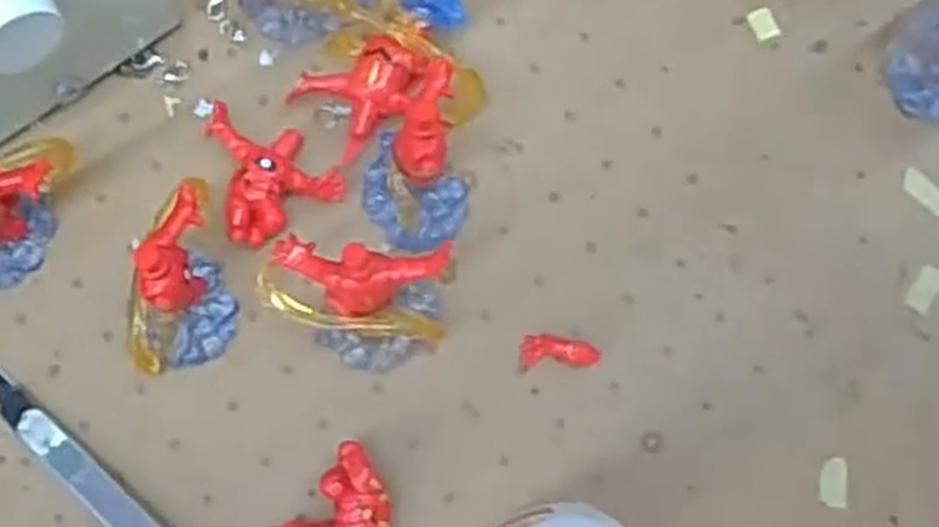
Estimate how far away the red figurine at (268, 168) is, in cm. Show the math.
Edge pixels: (228, 112), (228, 239)
Physical size ~ 4.0 cm
Size in pixels = 239 - 112 = 127 px
Focal length ~ 1010 px
Depth = focal length * physical size / size in pixels = 1010 * 4.0 / 127 = 31.8 cm
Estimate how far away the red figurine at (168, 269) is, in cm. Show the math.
Edge pixels: (188, 179), (188, 369)
Physical size ~ 5.5 cm
Size in pixels = 369 - 179 = 190 px
Depth = focal length * physical size / size in pixels = 1010 * 5.5 / 190 = 29.2 cm
